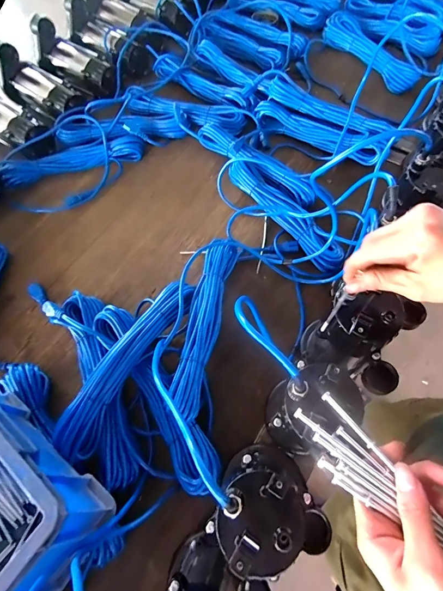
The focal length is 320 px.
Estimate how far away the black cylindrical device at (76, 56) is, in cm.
92.5
